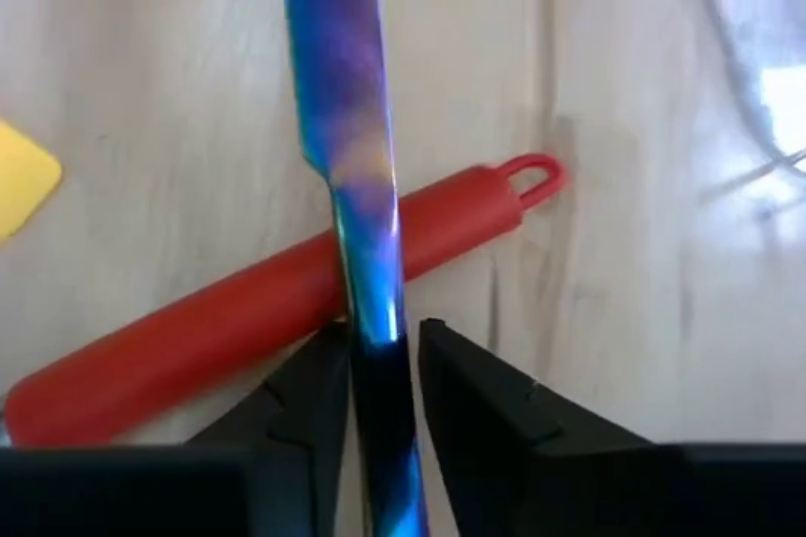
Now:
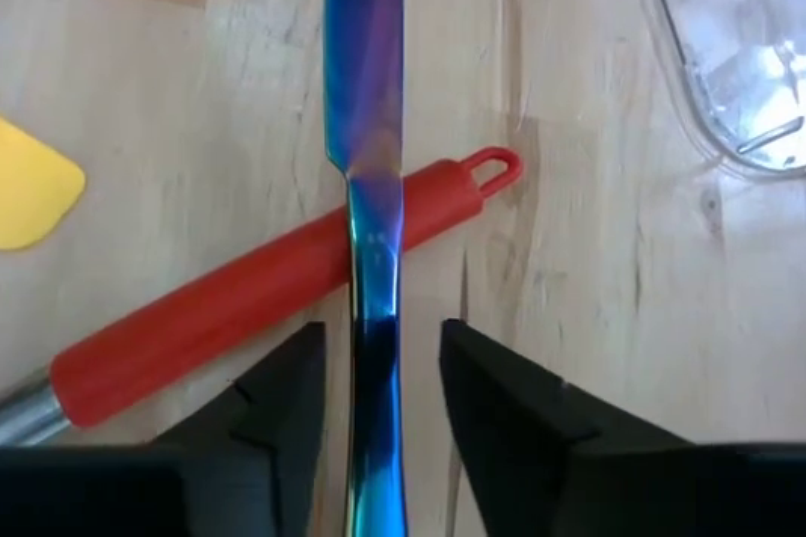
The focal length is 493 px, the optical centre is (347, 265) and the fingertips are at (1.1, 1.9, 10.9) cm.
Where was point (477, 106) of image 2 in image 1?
[506, 103]
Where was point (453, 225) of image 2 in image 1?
[489, 238]
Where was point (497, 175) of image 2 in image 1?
[538, 184]
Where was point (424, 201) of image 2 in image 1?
[455, 211]
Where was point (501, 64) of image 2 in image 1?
[533, 58]
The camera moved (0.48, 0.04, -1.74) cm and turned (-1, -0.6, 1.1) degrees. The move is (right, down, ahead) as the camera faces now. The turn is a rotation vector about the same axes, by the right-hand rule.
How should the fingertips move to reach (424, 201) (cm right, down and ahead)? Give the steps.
In image 1: (455, 211)
Lens distortion: small
Corrected for the turn = (455, 211) rotated by (1, 0.6, -1.1) degrees = (460, 200)
Shift in x = 460 − 424 = 36 px
Pixels from centre = 460 − 347 = 113 px
Depth = (focal length × move right − pixels from centre × move ahead) ÷ shift = (493 × 0.48 − 113 × (-1.74)) ÷ 36 = (236.64 − (-196.62)) ÷ 36 = 433.26 ÷ 36 = 12.0 cm
Right of the camera = (x − centre x) × depth ÷ focal length = (424 − 347) × 12.0 ÷ 493 = 1.9 cm
Down from the camera = (y − centre y) × depth ÷ focal length = (201 − 265) × 12.0 ÷ 493 = -1.6 cm
Offset = (right, down, depth) − fingertips = (1.9, -1.6, 12.0) − (1.1, 1.9, 10.9) = (0.8, -3.5, 1.1) cm
Between the fingers? no
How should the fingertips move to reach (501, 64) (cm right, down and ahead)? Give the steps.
In image 1: (533, 58)
Lens distortion: small
Corrected for the turn = (533, 58) rotated by (1, 0.6, -1.1) degrees = (536, 43)
Shift in x = 536 − 501 = 35 px
Pixels from centre = 536 − 347 = 189 px
Depth = (focal length × move right − pixels from centre × move ahead) ÷ shift = (493 × 0.48 − 189 × (-1.74)) ÷ 35 = (236.64 − (-328.86)) ÷ 35 = 565.5 ÷ 35 = 16.2 cm
Right of the camera = (x − centre x) × depth ÷ focal length = (501 − 347) × 16.2 ÷ 493 = 5.1 cm
Down from the camera = (y − centre y) × depth ÷ focal length = (64 − 265) × 16.2 ÷ 493 = -6.6 cm
Offset = (right, down, depth) − fingertips = (5.1, -6.6, 16.2) − (1.1, 1.9, 10.9) = (4.0, -8.5, 5.3) cm
Between the fingers? no
